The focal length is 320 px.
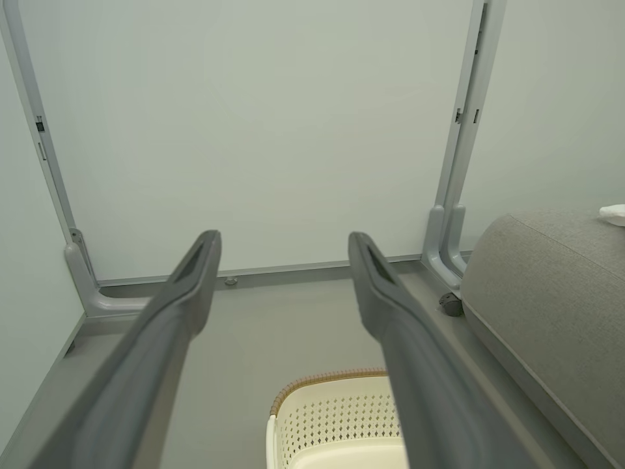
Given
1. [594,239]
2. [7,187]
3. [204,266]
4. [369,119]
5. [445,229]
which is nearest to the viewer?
[204,266]

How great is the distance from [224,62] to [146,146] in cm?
24.7

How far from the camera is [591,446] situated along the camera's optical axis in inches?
18.80

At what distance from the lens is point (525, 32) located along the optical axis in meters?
0.756

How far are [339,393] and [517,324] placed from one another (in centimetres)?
34.2

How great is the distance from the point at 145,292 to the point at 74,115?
1.513 ft

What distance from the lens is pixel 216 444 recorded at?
529 mm

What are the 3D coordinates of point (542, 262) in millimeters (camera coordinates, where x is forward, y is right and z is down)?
(560, 378, 46)

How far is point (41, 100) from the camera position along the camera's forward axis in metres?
0.563

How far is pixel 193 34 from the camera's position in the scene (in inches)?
23.18

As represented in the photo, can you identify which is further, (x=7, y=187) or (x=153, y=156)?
(x=153, y=156)

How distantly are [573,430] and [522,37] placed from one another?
0.802 m

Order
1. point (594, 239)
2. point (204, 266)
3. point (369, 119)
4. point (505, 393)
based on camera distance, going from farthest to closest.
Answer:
point (369, 119), point (505, 393), point (594, 239), point (204, 266)

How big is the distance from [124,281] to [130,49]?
1.816 feet

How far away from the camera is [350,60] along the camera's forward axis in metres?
0.693

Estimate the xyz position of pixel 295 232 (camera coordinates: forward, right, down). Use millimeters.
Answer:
(848, -43, -6)

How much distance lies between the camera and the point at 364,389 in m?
0.515

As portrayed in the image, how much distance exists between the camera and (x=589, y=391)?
1.551ft

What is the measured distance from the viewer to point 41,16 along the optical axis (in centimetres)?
50.4

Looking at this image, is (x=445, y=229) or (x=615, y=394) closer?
(x=615, y=394)

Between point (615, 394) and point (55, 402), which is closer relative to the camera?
point (615, 394)

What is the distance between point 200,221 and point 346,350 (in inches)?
18.03

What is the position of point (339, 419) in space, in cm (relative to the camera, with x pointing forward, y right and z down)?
(52.7, 4.4, 29.9)
